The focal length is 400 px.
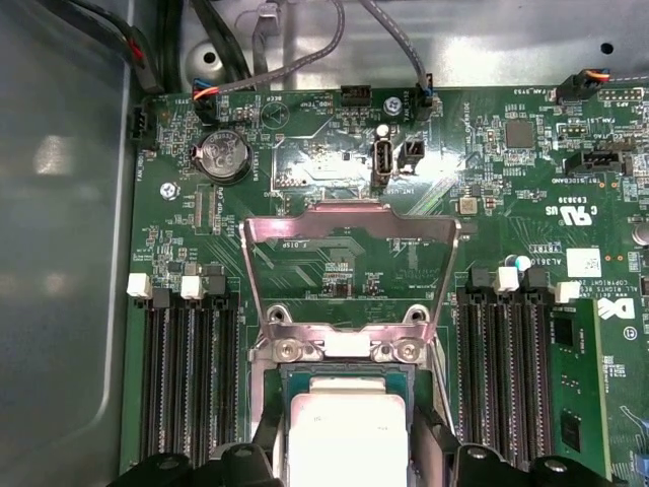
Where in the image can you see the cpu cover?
(350, 220)

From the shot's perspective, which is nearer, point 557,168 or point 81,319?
point 81,319

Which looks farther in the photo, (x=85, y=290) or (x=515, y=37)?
(x=515, y=37)

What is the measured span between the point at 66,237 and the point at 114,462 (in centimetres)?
9.1

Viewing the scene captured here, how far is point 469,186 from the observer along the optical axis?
0.164 m

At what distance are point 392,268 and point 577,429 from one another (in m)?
0.083

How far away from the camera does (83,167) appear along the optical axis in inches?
5.65

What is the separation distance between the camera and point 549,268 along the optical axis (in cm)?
15.9

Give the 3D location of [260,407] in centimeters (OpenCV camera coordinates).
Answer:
(-2.5, 6.2, 15.6)

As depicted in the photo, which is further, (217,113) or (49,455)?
(217,113)

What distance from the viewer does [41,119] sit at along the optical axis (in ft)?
0.404

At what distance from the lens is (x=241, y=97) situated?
17.3 centimetres

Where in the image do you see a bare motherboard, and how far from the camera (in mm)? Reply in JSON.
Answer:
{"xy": [335, 132], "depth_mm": 170}

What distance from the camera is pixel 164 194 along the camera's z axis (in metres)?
0.169

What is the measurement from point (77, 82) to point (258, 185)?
7.3 cm

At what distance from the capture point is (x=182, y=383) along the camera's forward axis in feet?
0.517

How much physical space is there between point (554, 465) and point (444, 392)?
57 mm

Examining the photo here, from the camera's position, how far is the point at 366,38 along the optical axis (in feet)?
0.619

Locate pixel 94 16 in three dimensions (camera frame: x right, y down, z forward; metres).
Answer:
(-0.075, -0.076, 0.130)
